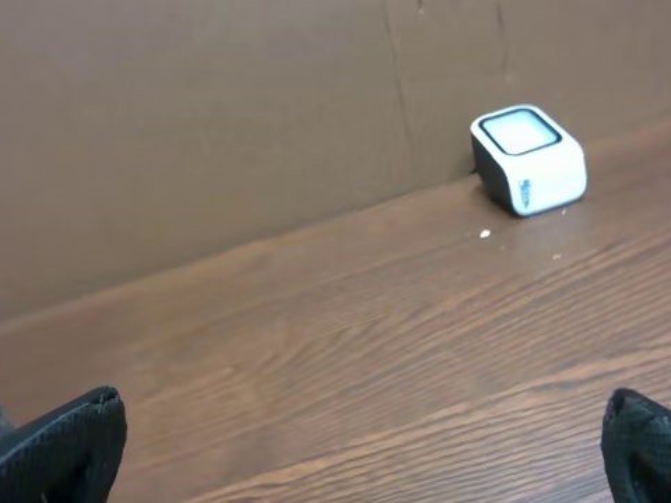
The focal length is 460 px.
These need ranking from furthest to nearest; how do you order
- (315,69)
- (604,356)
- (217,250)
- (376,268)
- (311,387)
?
1. (217,250)
2. (315,69)
3. (376,268)
4. (311,387)
5. (604,356)

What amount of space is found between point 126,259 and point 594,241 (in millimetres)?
583

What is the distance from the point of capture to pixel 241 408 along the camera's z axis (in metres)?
0.361

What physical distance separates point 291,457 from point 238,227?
0.391m

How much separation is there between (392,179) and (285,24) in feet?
0.784

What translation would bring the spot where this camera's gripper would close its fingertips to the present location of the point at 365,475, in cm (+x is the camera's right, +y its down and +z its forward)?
(1.5, 10.5, 18.4)

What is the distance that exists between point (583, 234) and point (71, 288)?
656 mm

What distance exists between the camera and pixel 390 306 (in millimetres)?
425

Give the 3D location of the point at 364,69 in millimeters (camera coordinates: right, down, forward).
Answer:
(37, -231, 574)

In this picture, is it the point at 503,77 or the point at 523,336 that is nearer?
the point at 523,336

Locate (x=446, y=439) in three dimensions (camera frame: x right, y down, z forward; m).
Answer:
(0.071, 0.120, 0.285)

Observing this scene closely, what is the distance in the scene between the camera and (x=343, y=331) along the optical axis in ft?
1.347

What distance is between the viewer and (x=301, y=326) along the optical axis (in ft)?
1.428

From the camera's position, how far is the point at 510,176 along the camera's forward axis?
478mm

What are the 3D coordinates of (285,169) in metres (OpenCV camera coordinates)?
(-0.066, -0.110, 0.616)

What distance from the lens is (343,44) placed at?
21.98 inches

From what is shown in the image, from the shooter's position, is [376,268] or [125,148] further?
[125,148]

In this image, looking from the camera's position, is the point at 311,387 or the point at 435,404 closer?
the point at 435,404

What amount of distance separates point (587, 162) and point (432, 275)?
30.1 cm

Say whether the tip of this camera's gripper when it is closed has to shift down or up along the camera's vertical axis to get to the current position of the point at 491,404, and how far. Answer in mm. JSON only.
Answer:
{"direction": "down", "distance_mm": 68}

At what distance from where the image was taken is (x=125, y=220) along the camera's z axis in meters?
0.620

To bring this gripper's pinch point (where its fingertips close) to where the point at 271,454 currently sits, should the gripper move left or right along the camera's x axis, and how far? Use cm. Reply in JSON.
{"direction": "left", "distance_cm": 4.7}

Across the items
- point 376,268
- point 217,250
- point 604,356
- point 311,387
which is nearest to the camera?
point 604,356

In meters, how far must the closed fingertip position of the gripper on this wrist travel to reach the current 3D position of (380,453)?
0.219

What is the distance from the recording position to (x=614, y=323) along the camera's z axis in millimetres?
327

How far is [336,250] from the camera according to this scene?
1.806ft

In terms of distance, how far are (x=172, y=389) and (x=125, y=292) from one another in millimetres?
250
